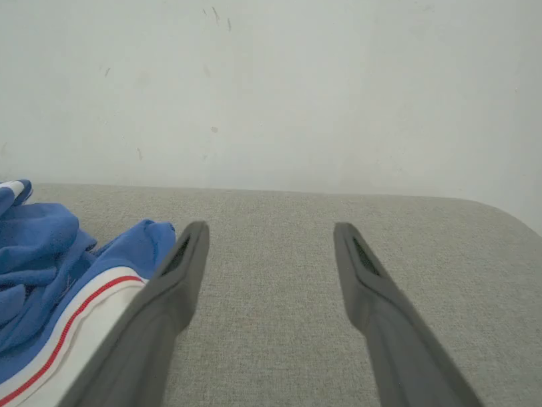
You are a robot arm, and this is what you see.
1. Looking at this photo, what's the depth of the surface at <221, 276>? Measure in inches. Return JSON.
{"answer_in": 11.2}
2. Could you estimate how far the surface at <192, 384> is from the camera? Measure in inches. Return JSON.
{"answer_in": 8.1}
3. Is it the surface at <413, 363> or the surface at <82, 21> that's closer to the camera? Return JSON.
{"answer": "surface at <413, 363>"}
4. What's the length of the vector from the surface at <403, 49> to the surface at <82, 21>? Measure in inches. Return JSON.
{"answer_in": 18.0}
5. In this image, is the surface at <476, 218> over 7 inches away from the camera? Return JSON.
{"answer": true}
